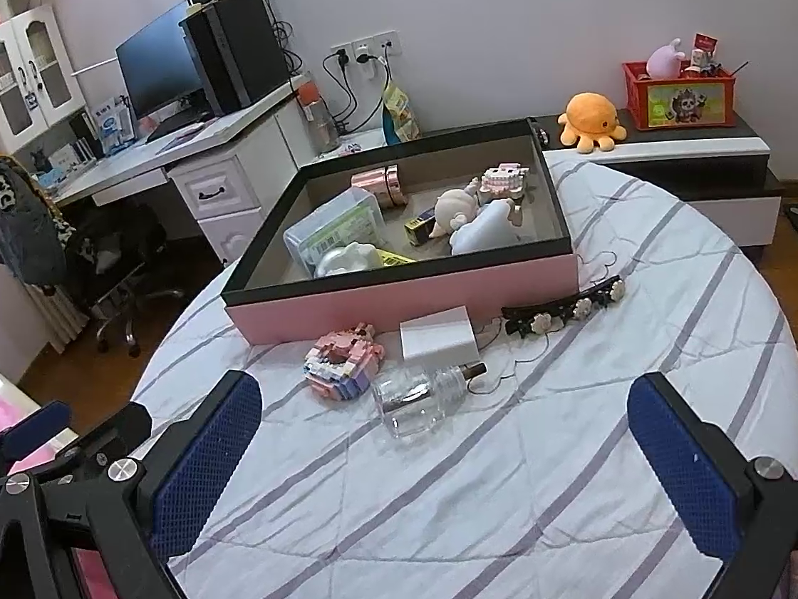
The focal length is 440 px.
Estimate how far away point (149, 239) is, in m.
1.63
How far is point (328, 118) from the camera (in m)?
1.49
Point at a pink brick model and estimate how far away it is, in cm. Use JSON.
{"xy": [340, 366], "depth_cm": 29.2}
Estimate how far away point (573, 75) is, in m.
1.33
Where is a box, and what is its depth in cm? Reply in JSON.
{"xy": [273, 299], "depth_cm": 32.7}
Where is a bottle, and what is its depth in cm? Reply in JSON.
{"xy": [412, 398], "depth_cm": 27.0}
